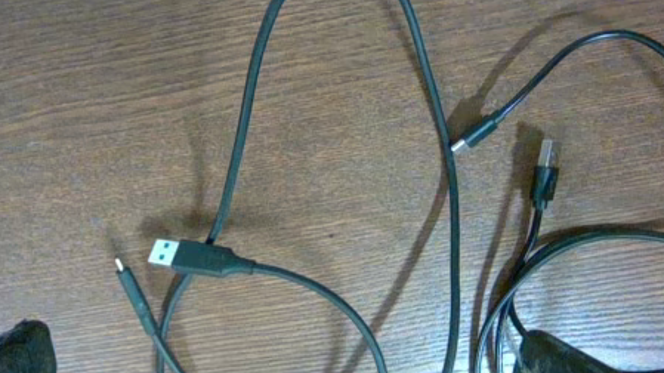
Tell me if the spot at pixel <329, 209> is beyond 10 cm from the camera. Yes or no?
Yes.

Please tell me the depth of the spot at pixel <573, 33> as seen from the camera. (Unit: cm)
24.7 cm.

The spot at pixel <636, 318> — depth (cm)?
25.1 cm.

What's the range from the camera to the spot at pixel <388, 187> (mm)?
242 mm.

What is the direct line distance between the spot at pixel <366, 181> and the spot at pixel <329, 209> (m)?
0.023 m.

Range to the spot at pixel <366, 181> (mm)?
241 mm.

